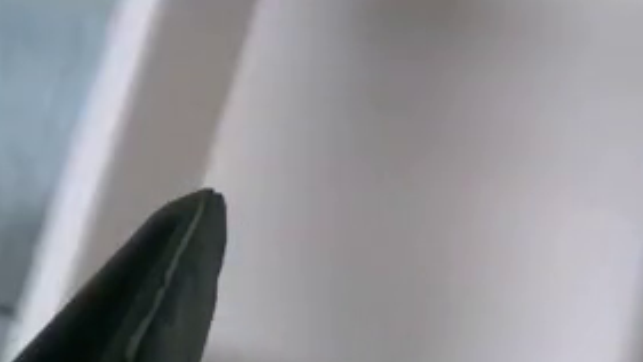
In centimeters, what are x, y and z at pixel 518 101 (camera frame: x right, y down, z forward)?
(13.3, -5.4, 49.5)

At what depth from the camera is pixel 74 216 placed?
1.337ft

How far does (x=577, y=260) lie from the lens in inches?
19.10

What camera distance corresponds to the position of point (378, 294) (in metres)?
0.511

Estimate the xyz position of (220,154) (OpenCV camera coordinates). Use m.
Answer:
(-0.065, -0.017, 0.529)

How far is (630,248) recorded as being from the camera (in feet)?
1.560

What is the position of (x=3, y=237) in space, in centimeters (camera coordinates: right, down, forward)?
(-35.0, 6.6, 91.0)

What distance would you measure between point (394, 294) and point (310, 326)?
0.204 feet

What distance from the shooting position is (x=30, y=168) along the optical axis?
0.917 meters

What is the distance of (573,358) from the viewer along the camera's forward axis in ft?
1.572

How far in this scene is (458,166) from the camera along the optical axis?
51.0 centimetres

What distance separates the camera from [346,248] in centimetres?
51.9

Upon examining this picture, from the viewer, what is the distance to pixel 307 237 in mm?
523
